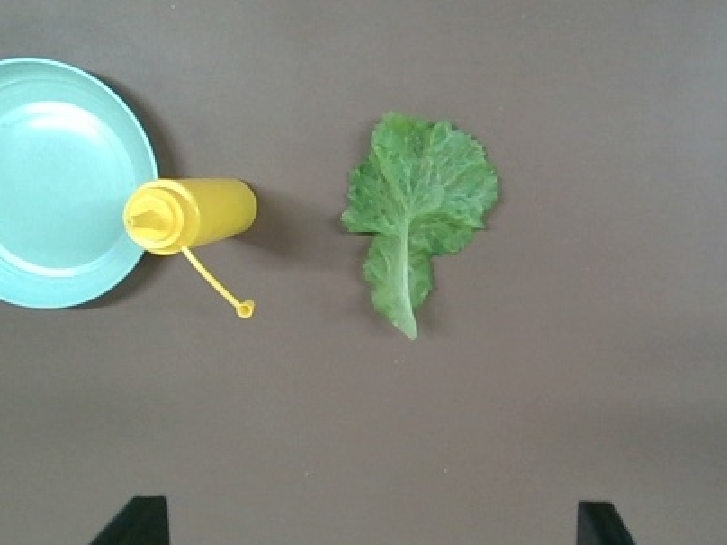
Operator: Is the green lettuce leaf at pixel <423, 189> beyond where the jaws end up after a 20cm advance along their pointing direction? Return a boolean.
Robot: true
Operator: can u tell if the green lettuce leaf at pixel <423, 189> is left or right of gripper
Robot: right
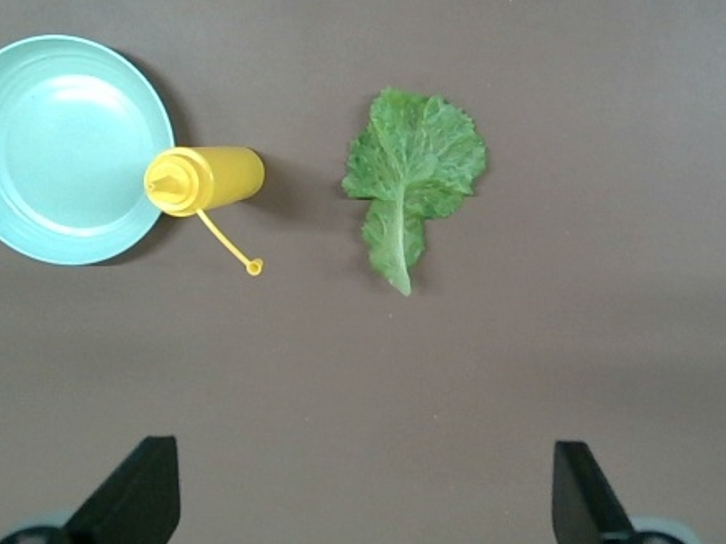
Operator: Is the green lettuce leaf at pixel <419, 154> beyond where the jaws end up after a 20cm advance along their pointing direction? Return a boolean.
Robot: true
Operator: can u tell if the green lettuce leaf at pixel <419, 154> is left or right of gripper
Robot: right
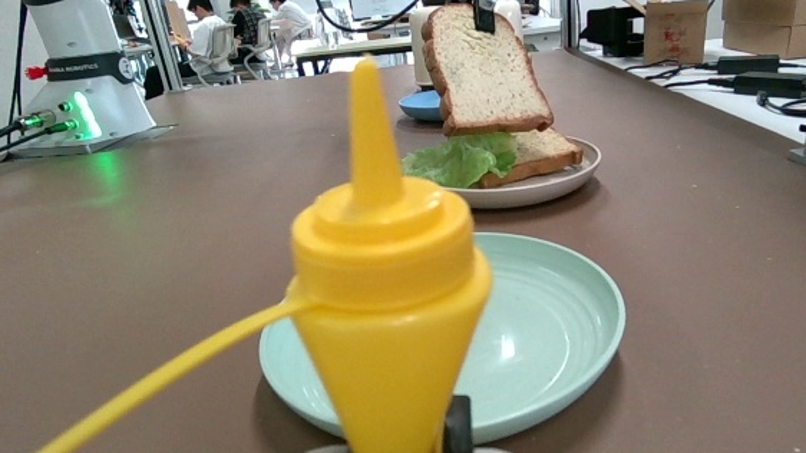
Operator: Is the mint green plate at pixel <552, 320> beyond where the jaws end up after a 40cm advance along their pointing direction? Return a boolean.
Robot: false
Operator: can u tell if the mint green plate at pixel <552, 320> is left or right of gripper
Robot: right
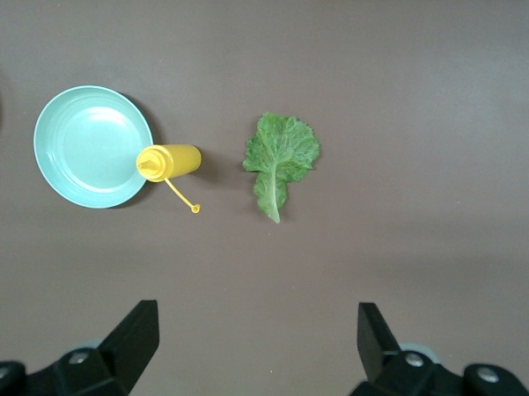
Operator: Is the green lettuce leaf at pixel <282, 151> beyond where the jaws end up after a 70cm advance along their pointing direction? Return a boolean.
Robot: false
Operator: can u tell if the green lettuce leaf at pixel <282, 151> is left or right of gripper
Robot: right
